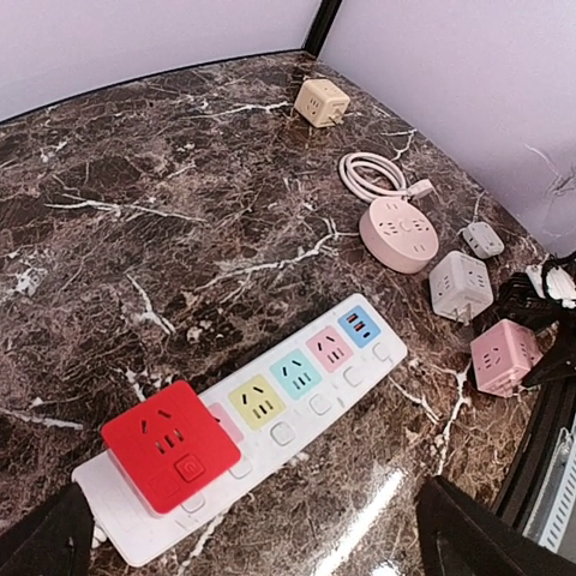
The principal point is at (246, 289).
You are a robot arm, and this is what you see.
Input: From the gripper's fingertips, what is the position of the white oblong power strip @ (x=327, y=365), in cm? Axes: x right, y down, z forward.
Output: (6.4, 0.9, 24.3)
